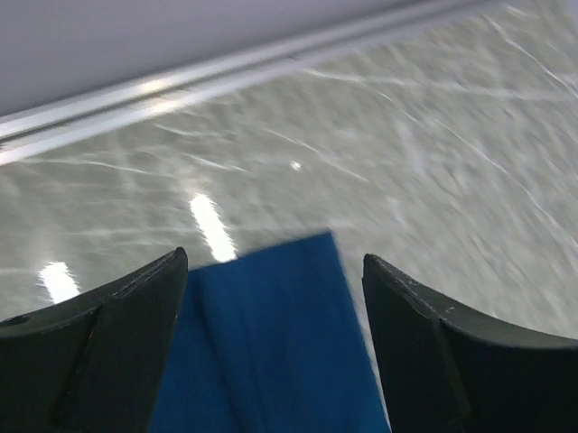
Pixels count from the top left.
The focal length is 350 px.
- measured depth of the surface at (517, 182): 34 centimeters
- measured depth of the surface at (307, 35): 31 centimeters
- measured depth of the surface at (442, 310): 9 centimeters
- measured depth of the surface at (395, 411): 10 centimeters
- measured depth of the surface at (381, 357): 12 centimeters
